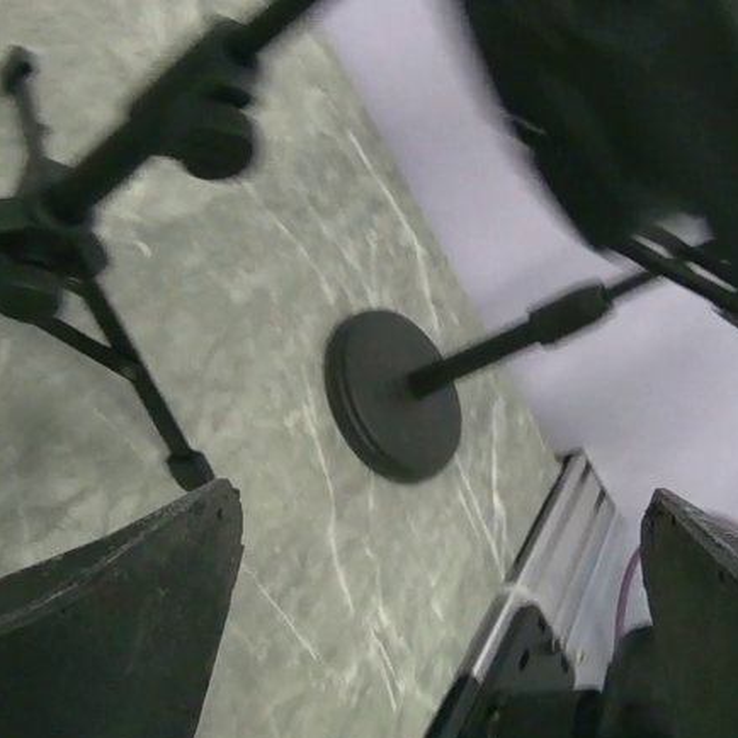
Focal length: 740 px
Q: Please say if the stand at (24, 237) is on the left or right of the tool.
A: Horizontally, the stand at (24, 237) is offset from the gripper to the left.
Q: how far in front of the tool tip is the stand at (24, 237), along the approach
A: To be level with the stand at (24, 237), the gripper must still advance 99 mm.
